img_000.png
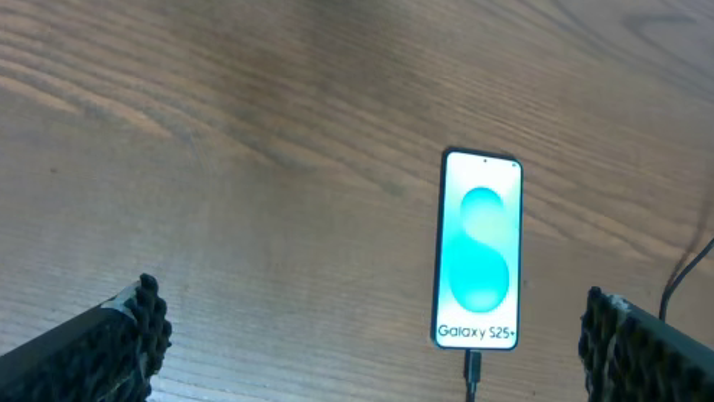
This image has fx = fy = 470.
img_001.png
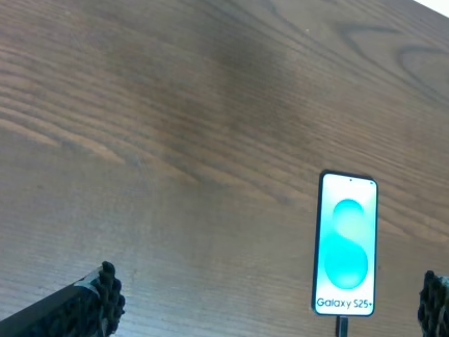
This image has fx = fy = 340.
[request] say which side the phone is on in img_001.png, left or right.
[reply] Right.
